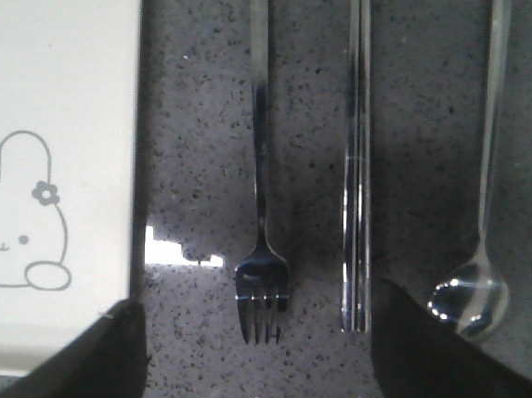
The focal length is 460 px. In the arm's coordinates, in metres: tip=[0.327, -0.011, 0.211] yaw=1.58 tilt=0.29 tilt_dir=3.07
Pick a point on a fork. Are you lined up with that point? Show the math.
Fork: pixel (263, 273)
Going straight down, the gripper lands at: (258, 260)
Gap right in the picture ≈ 0.003 m
Gap up in the picture ≈ -0.005 m
Picture right, in the arm's axes = (cos(yaw), sin(yaw)) = (cos(1.58), sin(1.58)) = (-0.009, 1.000)
Picture up, in the arm's axes = (-sin(yaw), cos(yaw)) = (-1.000, -0.009)
Move = gap right × picture right + gap up × picture up = 0.003 × (-0.009, 1.000) + (-0.005) × (-1.000, -0.009) = (0.005, 0.003) m
Target = tip + move = (0.327, -0.011) + (0.005, 0.003) = (0.332, -0.008) m
Distance to move = √(0.005² + 0.003²) = 0.006 m
Lined up (within 0.02 m)? 0.006 < 0.02, so yes
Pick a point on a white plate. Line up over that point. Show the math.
White plate: pixel (48, 57)
Going straight down, the gripper lands at: (258, 260)
Gap right in the picture ≈ -0.088 m
Gap up in the picture ≈ 0.093 m
Picture right, in the arm's axes = (cos(yaw), sin(yaw)) = (cos(1.58), sin(1.58)) = (-0.009, 1.000)
Picture up, in the arm's axes = (-sin(yaw), cos(yaw)) = (-1.000, -0.009)
Move = gap right × picture right + gap up × picture up = -0.088 × (-0.009, 1.000) + 0.093 × (-1.000, -0.009) = (-0.092, -0.089) m
Target = tip + move = (0.327, -0.011) + (-0.092, -0.089) = (0.235, -0.100) m
Distance to move = √((-0.092)² + (-0.089)²) = 0.128 m
Lined up before the move (within 0.02 m)? 0.128 ≥ 0.02, so no
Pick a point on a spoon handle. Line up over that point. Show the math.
Spoon handle: pixel (490, 134)
Going straight down, the gripper lands at: (258, 260)
Gap right in the picture ≈ 0.107 m
Gap up in the picture ≈ 0.055 m
Picture right, in the arm's axes = (cos(yaw), sin(yaw)) = (cos(1.58), sin(1.58)) = (-0.009, 1.000)
Picture up, in the arm's axes = (-sin(yaw), cos(yaw)) = (-1.000, -0.009)
Move = gap right × picture right + gap up × picture up = 0.107 × (-0.009, 1.000) + 0.055 × (-1.000, -0.009) = (-0.056, 0.107) m
Target = tip + move = (0.327, -0.011) + (-0.056, 0.107) = (0.271, 0.096) m
Distance to move = √((-0.056)² + 0.107²) = 0.121 m
Lined up before the move (within 0.02 m)? 0.121 ≥ 0.02, so no
